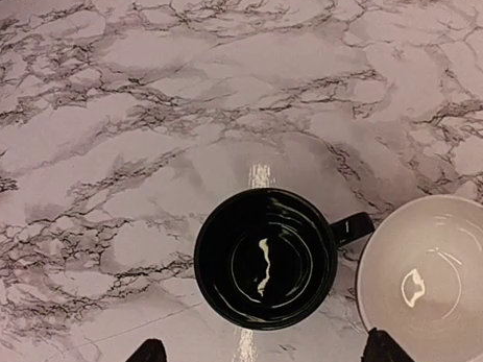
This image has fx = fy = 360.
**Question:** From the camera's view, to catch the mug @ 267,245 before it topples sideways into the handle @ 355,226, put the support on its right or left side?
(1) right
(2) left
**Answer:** 1

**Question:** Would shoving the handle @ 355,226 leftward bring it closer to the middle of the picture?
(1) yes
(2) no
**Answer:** 1

